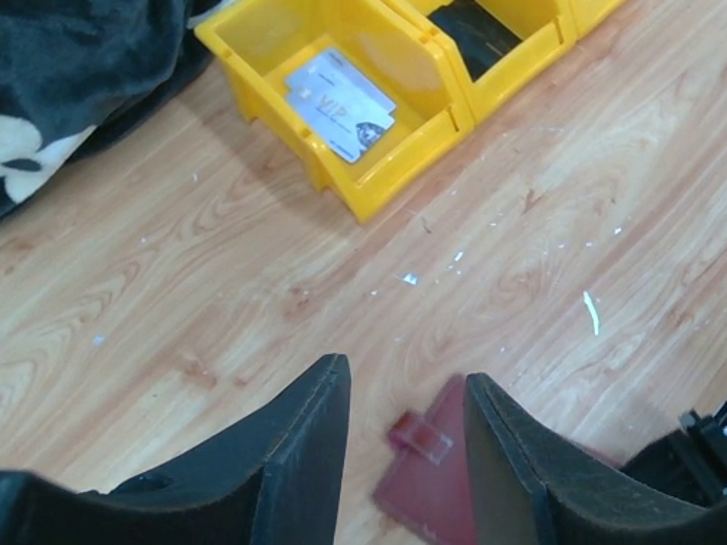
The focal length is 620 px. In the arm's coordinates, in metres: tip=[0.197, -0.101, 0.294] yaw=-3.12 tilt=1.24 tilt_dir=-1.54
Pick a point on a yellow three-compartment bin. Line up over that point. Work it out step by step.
Yellow three-compartment bin: at (350, 3)
Spot straight below the gripper: (407, 482)
Error right in the picture ≈ -0.049 m
Error up in the picture ≈ 0.345 m
Picture right, in the arm's axes = (cos(yaw), sin(yaw)) = (cos(-3.12), sin(-3.12)) = (-1.000, -0.022)
Picture up, in the arm's axes = (-sin(yaw), cos(yaw)) = (0.022, -1.000)
Move = error right × picture right + error up × picture up = -0.049 × (-1.000, -0.022) + 0.345 × (0.022, -1.000) = (0.057, -0.344) m
Goal = tip + move = (0.197, -0.101) + (0.057, -0.344) = (0.254, -0.445) m
Length of the move = √(0.057² + (-0.344)²) = 0.349 m
Lined up already (within 0.02 m)? 0.349 ≥ 0.02, so no
